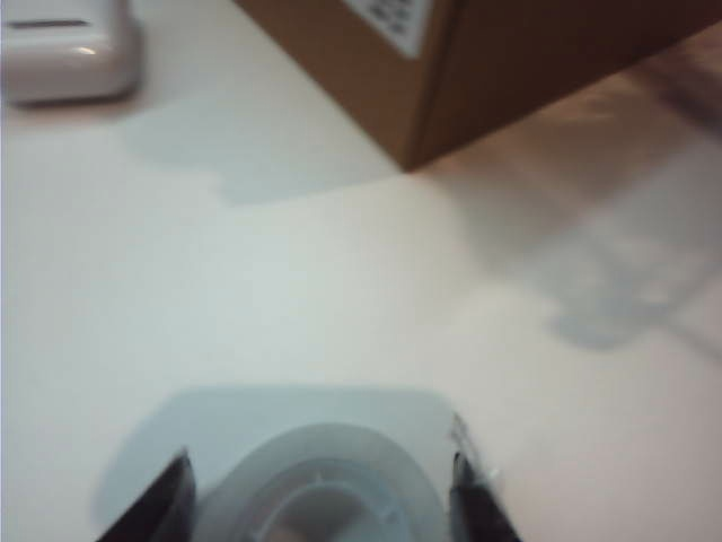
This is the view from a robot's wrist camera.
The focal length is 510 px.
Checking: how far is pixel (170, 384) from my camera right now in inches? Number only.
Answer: 4.8
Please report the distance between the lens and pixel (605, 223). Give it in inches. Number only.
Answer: 6.9
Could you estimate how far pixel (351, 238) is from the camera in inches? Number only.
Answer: 6.1
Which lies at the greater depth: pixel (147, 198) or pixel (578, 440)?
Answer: pixel (147, 198)
